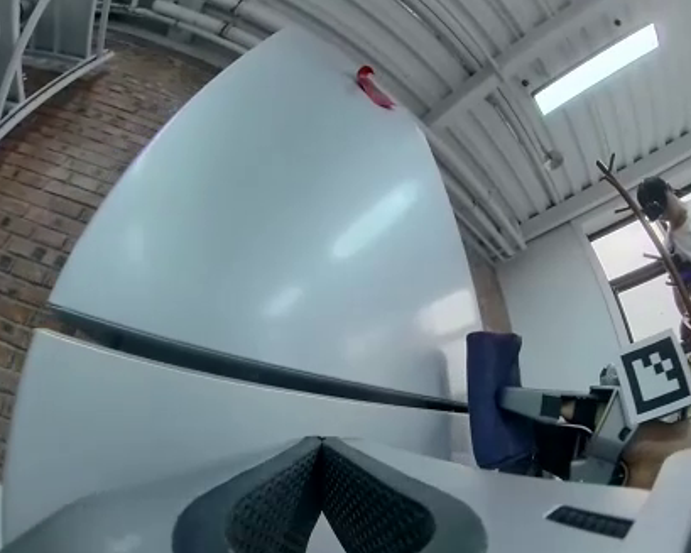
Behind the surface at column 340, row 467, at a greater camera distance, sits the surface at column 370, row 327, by 0.136 m.
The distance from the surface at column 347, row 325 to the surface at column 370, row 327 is 0.028 m.
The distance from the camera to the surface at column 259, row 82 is 0.292 m.
